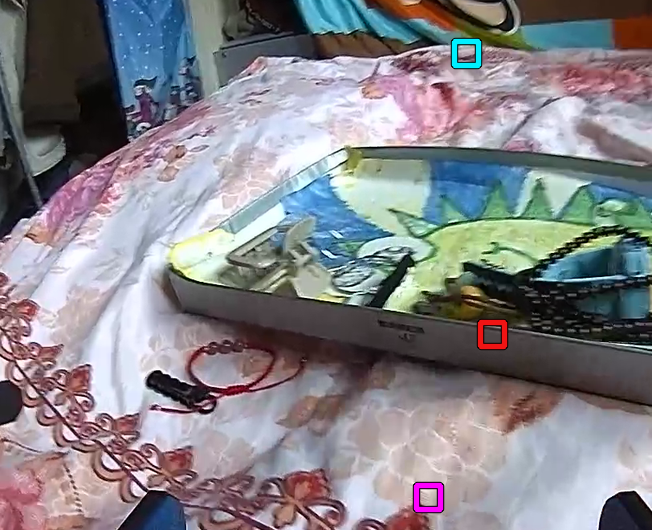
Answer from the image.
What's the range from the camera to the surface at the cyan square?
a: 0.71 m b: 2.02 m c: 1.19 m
c

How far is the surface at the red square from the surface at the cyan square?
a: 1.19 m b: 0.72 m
a

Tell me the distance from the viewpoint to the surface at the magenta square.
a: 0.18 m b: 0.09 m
a

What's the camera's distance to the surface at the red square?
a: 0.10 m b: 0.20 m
b

